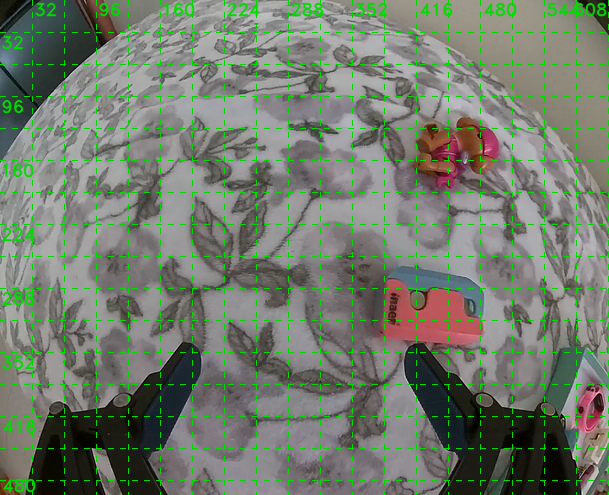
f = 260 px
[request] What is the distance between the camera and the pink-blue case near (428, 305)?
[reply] Approx. 13.2 centimeters
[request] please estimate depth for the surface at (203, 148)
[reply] Approx. 18.7 centimeters
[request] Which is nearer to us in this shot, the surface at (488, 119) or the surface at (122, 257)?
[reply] The surface at (122, 257)
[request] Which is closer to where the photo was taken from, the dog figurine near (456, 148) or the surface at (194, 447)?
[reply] The surface at (194, 447)
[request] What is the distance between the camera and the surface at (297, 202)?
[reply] Approx. 17.2 centimeters
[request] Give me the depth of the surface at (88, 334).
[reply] Approx. 14.3 centimeters
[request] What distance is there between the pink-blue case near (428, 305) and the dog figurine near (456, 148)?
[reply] Approx. 12.0 centimeters
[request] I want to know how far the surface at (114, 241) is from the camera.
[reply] Approx. 16.6 centimeters
